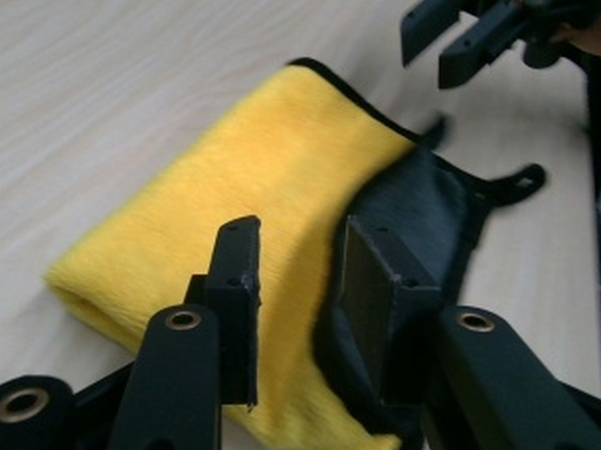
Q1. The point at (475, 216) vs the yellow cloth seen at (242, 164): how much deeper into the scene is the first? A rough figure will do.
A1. The point at (475, 216) is more remote from the camera than the yellow cloth seen at (242, 164) by 2 in.

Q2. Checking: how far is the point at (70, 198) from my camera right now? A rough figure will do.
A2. The point at (70, 198) appears at a camera distance of 8 in.

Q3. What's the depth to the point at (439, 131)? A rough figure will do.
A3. Judging by eye, the point at (439, 131) is 12 in from the camera.

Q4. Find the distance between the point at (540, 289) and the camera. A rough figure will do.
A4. The camera is separated from the point at (540, 289) by 10 in.

